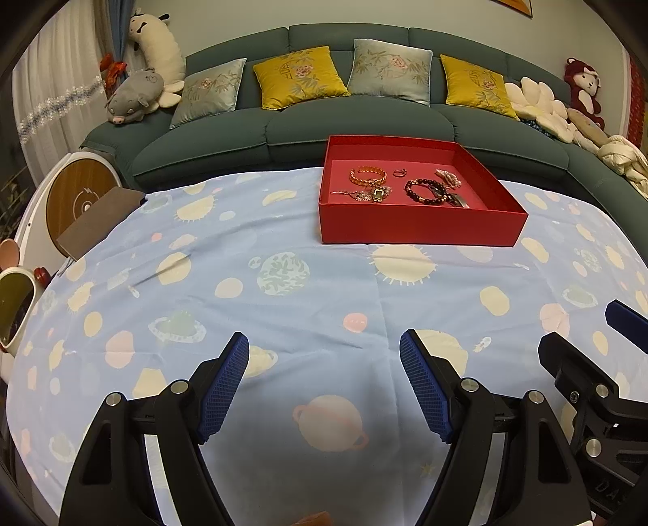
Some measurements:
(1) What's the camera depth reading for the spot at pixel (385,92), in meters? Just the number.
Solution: 0.944
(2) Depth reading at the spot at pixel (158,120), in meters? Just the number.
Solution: 0.946
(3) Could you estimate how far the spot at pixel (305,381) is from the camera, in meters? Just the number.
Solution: 0.165
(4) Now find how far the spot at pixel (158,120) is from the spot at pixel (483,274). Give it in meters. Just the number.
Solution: 1.528
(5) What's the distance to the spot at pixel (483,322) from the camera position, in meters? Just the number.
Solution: 0.183
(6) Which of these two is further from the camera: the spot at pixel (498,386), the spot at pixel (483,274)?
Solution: spot at pixel (483,274)
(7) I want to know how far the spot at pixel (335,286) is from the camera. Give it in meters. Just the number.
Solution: 0.223
